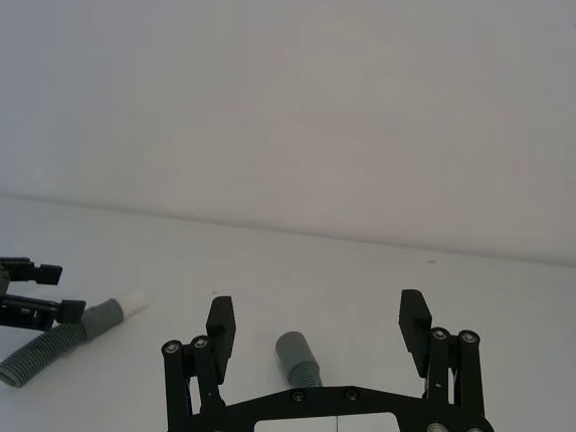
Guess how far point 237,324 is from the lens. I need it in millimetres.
About 405 millimetres.

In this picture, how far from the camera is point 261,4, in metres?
About 0.453 metres.

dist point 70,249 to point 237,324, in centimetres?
About 26.8 centimetres.

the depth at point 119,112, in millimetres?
About 564 millimetres.

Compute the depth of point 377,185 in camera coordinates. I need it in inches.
About 21.0 inches.

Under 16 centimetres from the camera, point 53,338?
No.

